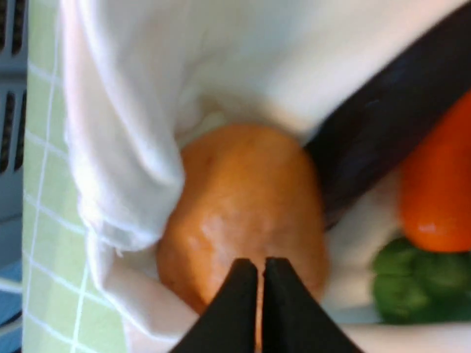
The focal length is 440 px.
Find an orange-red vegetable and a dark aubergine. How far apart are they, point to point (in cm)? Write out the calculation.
Orange-red vegetable: pixel (454, 186), depth ~ 16.2 cm
Dark aubergine: pixel (400, 108), depth ~ 15.9 cm
Gap across the image ~ 3.5 cm
Depth gap = 16.2 - 15.9 = 0.3 cm
Total distance = sqrt(gap across the image**2 + depth gap**2) = sqrt(3.5**2 + 0.3**2) = 3.5 cm
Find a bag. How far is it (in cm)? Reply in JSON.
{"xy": [130, 97], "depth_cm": 15.8}
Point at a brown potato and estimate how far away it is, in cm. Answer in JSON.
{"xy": [243, 196], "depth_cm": 16.5}
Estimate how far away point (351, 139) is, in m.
0.170
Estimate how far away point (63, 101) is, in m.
0.251
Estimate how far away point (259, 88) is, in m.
0.187
